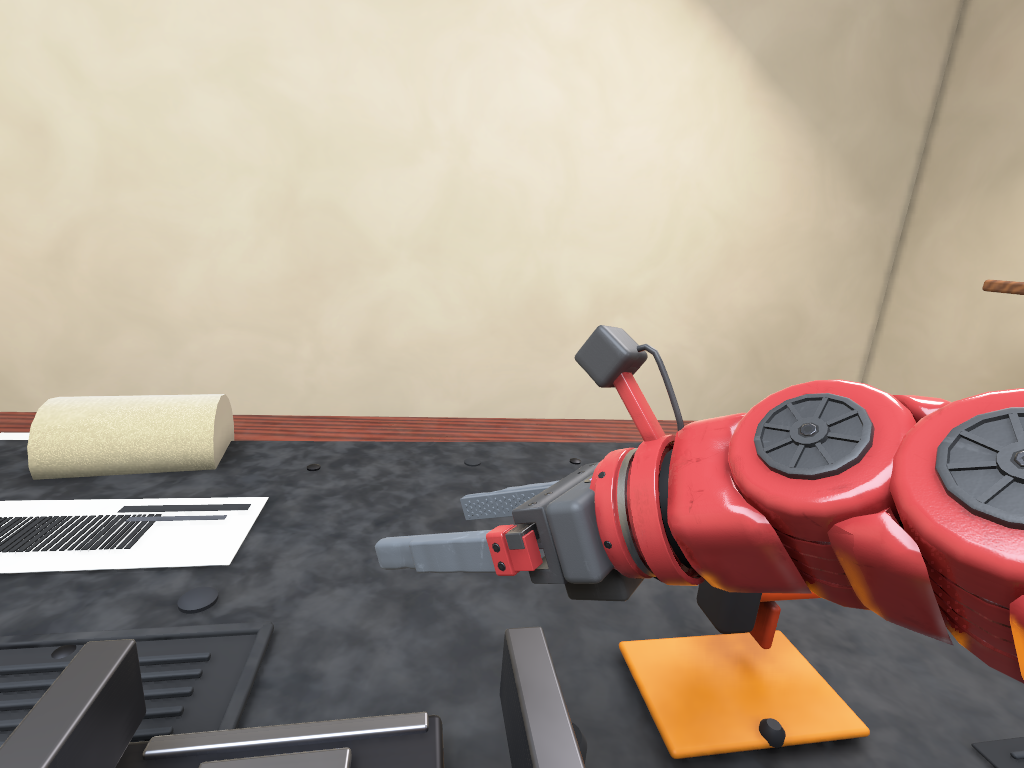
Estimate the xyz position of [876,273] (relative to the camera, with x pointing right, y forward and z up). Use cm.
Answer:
(160.5, 224.0, 48.7)

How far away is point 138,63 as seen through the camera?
1595mm

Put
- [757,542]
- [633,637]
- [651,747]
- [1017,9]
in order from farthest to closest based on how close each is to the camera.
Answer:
[1017,9] > [633,637] > [651,747] > [757,542]

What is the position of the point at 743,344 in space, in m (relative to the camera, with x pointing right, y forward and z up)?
(1.014, 2.227, 0.173)

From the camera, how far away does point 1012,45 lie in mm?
1804

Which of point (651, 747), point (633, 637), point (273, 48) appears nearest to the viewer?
point (651, 747)

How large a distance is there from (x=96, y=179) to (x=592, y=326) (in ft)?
5.884

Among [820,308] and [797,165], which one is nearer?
[797,165]

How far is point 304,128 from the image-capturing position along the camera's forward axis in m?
1.720

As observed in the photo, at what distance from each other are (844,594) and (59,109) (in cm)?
228.8

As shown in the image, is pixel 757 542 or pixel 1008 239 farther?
pixel 1008 239

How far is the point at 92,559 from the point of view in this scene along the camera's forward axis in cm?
54.3

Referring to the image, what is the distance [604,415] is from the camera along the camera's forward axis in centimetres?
220.9

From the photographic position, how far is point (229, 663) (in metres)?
0.427

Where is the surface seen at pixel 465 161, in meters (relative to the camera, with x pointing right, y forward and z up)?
(-0.168, 1.833, 0.802)

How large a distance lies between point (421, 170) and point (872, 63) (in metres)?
1.802

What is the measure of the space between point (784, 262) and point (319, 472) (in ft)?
6.879

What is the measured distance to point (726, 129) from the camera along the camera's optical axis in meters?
1.957

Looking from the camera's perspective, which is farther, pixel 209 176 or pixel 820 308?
pixel 820 308

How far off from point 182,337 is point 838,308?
267.7cm

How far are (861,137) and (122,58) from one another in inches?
105.07

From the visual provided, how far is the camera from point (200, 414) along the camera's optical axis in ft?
2.509

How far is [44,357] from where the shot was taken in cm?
178.1
